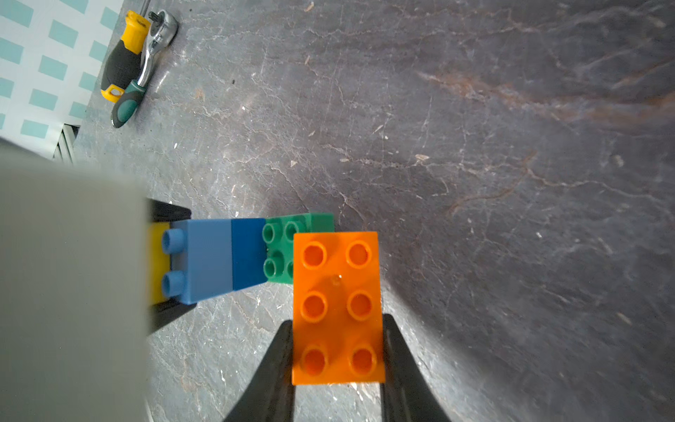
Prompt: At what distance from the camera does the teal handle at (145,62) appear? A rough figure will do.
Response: 0.28 m

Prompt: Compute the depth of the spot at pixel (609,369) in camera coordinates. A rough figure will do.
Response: 0.09 m

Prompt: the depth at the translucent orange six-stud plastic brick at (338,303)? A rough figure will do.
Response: 0.09 m

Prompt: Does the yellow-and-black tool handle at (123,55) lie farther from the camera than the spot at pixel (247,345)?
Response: Yes

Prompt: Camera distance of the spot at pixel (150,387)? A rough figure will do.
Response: 0.24 m

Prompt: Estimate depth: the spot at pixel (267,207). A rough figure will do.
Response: 0.18 m

